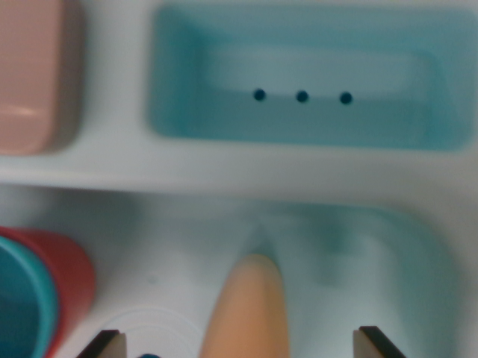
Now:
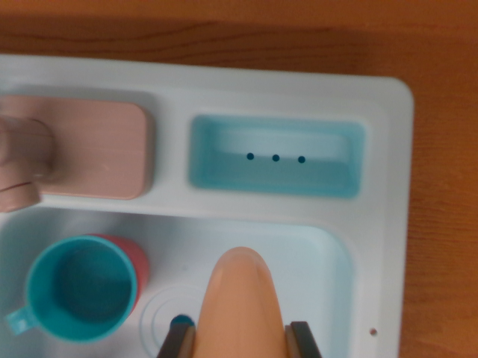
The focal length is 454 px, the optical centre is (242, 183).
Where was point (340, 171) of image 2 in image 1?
[412, 118]
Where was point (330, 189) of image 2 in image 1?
[397, 146]
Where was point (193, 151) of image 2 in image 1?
[156, 71]
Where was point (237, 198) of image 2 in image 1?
[236, 154]
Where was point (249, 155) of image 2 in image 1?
[257, 93]
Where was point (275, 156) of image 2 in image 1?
[301, 94]
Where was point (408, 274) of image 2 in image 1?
out of view
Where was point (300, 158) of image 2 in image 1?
[344, 96]
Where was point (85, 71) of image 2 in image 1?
out of view
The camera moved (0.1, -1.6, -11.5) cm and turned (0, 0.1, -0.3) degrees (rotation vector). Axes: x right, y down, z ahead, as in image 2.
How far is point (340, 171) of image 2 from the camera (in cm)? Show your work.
In image 1: (412, 118)
Lens distortion: small
With the camera's turn undone = (412, 118) rotated by (0, -0.1, 0.3) degrees = (411, 119)
Disparity in x = 411 − 340 = 71 px
Pixels from centre = 411 − 242 = 169 px
Depth = (focal length × move right − pixels from centre × move ahead) ÷ disparity = (454 × 0.1 − 169 × (-11.5)) ÷ 71 = (45.4 − (-1943.5)) ÷ 71 = 1988.9 ÷ 71 = 28.0 cm
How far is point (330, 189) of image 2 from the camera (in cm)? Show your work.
In image 1: (397, 146)
Lens distortion: small
With the camera's turn undone = (397, 146) rotated by (0, -0.1, 0.3) degrees = (396, 147)
Disparity in x = 396 − 330 = 66 px
Pixels from centre = 396 − 242 = 154 px
Depth = (focal length × move right − pixels from centre × move ahead) ÷ disparity = (454 × 0.1 − 154 × (-11.5)) ÷ 66 = (45.4 − (-1771)) ÷ 66 = 1816.4 ÷ 66 = 27.5 cm
